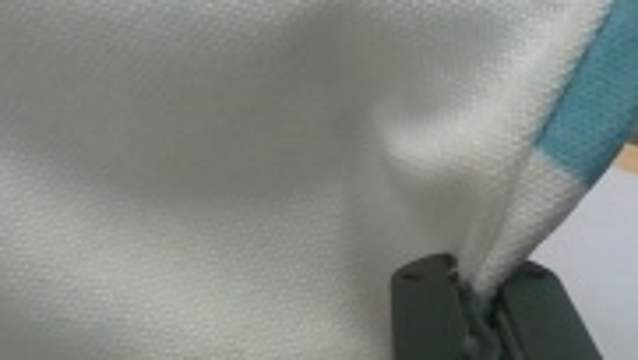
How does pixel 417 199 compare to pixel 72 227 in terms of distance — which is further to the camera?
pixel 72 227

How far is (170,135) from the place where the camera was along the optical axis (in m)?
0.132

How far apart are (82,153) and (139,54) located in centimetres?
2.0

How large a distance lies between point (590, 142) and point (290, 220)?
0.056 meters

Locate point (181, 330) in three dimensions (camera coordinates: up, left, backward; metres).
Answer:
(-0.026, 0.023, -0.134)

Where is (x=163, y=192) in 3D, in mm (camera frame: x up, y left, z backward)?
(-3, 27, -139)

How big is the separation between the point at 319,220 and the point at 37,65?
5.1cm

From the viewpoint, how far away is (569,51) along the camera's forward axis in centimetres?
10.1

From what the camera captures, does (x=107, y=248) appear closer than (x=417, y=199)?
No

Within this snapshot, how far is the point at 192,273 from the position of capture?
13.9 centimetres

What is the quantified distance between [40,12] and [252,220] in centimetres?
4.8

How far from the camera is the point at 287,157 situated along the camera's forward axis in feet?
0.433

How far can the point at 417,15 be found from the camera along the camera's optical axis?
110 mm

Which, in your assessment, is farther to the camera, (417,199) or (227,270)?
(227,270)

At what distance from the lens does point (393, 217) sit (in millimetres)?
123

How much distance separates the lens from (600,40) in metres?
0.099

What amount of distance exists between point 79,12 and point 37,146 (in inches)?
0.96

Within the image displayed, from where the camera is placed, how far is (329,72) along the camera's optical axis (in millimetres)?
121

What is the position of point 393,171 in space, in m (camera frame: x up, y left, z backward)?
(0.001, -0.012, -0.119)

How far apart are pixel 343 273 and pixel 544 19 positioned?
5.4 cm

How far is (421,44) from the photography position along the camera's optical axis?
11.2 centimetres
